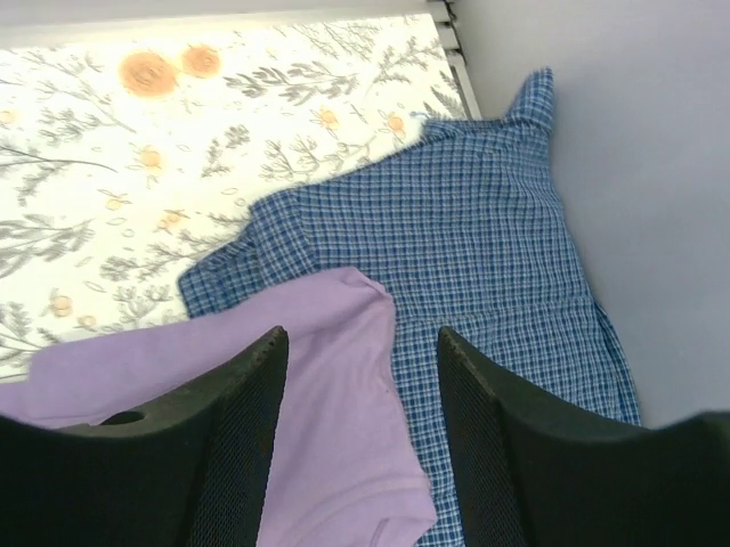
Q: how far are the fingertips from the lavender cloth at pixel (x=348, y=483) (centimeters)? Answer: 17.9 cm
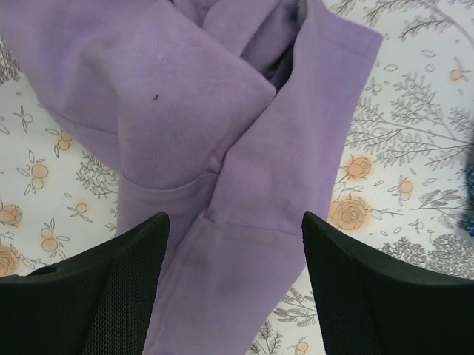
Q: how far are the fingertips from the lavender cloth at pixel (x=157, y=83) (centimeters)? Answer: 7.6 cm
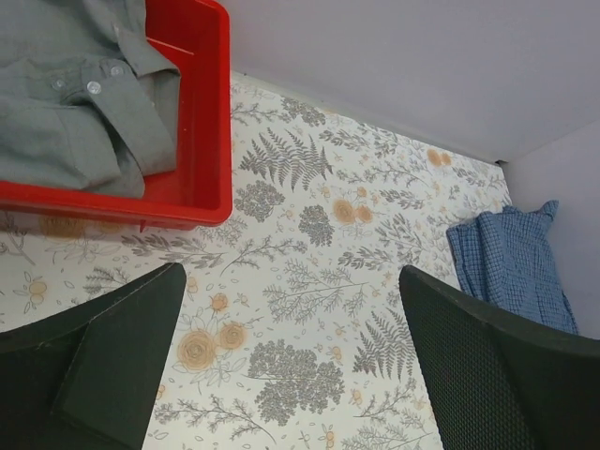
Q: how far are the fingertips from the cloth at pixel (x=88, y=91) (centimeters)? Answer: 29.4 cm
